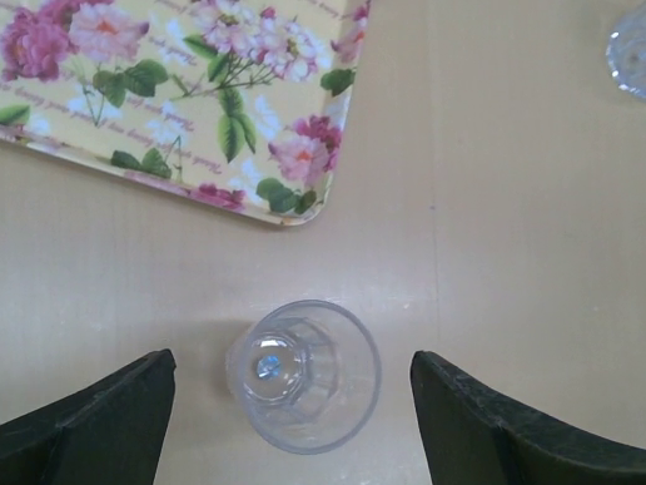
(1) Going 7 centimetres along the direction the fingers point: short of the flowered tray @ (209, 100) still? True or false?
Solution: true
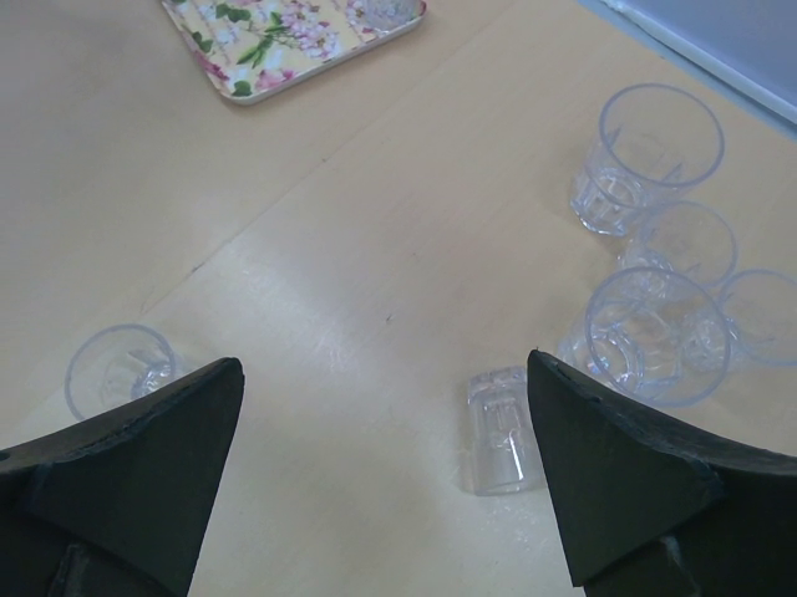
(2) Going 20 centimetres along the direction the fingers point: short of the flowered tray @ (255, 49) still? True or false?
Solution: true
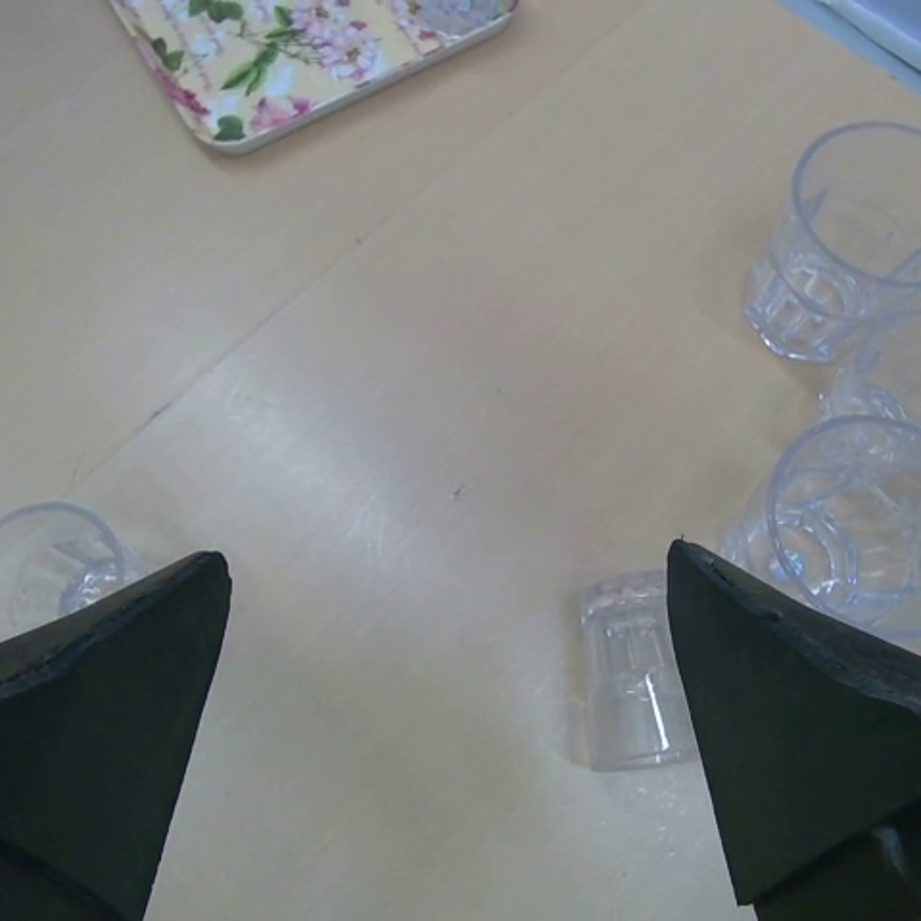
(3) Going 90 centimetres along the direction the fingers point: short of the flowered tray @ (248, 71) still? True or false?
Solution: false
